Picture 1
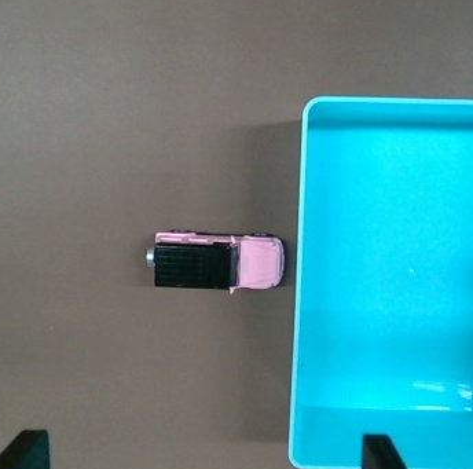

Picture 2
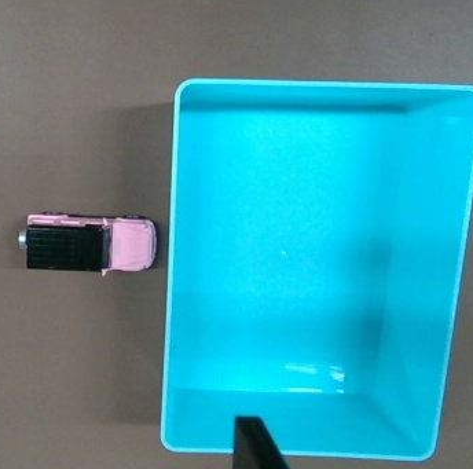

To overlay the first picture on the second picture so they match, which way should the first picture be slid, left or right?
left
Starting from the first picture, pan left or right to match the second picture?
right
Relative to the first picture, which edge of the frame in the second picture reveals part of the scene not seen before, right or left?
right
